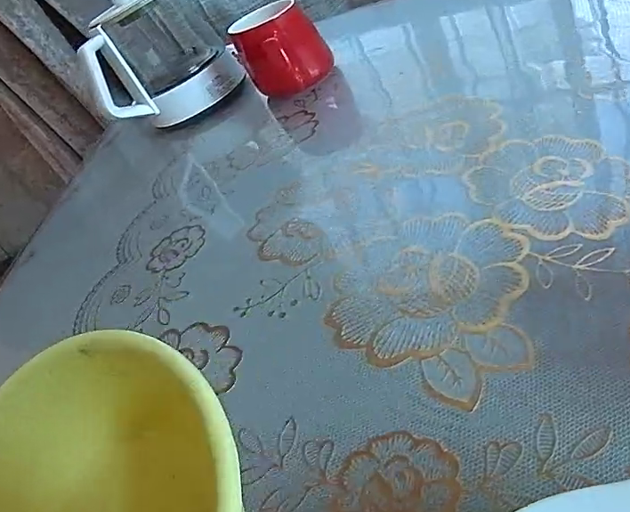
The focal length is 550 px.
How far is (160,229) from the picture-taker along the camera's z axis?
470mm

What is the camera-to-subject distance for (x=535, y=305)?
0.257 meters

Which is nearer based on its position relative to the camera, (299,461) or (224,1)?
(299,461)

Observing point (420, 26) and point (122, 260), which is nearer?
point (122, 260)

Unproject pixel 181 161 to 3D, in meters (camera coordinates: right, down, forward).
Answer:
(-0.136, -0.104, 0.566)

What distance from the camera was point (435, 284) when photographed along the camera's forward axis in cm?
29.3

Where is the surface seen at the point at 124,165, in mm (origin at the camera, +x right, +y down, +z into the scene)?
(-226, -120, 645)

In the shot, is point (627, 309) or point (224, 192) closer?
point (627, 309)

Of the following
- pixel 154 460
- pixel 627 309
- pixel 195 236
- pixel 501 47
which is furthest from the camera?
pixel 501 47

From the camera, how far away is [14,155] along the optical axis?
1.419 meters

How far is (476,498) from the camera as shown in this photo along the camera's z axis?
19.6 centimetres

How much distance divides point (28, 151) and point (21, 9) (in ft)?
2.011

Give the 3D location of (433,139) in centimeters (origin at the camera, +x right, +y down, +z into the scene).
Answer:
(9.1, -9.0, 40.2)

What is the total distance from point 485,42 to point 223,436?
50.6 cm

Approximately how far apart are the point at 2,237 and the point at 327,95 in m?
1.527

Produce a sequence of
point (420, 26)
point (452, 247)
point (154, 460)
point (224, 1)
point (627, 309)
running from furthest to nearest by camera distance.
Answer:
point (224, 1), point (420, 26), point (452, 247), point (627, 309), point (154, 460)

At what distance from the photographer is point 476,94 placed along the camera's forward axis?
1.408 ft

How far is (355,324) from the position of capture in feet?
0.963

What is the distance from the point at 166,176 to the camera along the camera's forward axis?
55.5cm

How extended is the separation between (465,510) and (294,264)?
19.7cm

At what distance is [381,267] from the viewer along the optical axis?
319 mm

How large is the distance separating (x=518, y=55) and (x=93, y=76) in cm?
43.4

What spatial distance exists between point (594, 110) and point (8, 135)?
4.834ft
